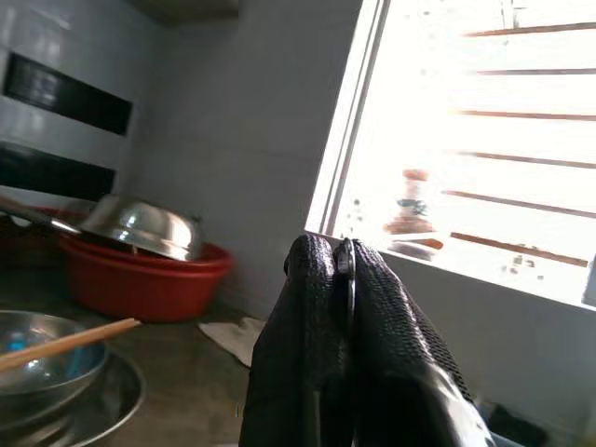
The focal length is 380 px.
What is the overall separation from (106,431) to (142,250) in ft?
1.085

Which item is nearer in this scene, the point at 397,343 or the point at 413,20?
the point at 397,343

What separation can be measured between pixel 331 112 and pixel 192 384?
21.13 inches

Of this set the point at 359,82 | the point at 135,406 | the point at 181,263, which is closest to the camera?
the point at 135,406

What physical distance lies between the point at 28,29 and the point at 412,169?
2.900 ft

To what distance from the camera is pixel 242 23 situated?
87.0cm

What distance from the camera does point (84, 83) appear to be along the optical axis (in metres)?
0.895

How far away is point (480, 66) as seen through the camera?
0.818 meters

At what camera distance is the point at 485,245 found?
0.738m

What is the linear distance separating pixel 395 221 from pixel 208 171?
441 mm

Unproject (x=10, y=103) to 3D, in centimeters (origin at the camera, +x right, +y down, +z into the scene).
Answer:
(-62.1, -24.5, 79.9)

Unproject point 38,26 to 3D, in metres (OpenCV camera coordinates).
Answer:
(-0.568, -0.415, 0.810)

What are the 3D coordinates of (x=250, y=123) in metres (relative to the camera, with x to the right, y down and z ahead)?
(-0.108, -0.208, 0.823)

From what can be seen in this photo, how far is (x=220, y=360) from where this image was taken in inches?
19.98

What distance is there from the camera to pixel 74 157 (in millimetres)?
912

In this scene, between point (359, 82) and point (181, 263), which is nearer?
point (181, 263)

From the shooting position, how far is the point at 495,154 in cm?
77.8

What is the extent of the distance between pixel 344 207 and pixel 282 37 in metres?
0.393

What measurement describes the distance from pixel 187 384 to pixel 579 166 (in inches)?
29.84

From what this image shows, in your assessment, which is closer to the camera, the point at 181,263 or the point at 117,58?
the point at 181,263

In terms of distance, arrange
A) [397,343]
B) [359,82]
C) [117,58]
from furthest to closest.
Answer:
[117,58] > [359,82] > [397,343]

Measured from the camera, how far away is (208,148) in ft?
2.844

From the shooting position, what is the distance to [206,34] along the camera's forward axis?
927mm
